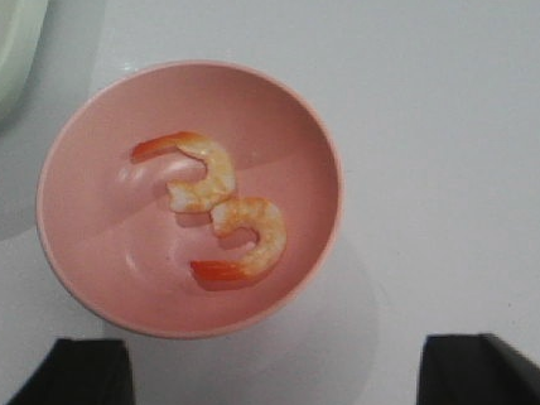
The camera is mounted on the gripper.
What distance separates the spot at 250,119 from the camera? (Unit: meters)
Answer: I'd say 0.318 m.
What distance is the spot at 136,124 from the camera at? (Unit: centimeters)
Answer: I'd say 31.3 cm.
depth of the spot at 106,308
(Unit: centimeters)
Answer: 25.5 cm or so.
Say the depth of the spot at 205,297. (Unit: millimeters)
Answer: Approximately 302 mm.
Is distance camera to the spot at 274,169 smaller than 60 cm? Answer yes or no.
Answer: yes
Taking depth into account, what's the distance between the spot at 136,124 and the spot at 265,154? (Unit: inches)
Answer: It's about 2.6 in.
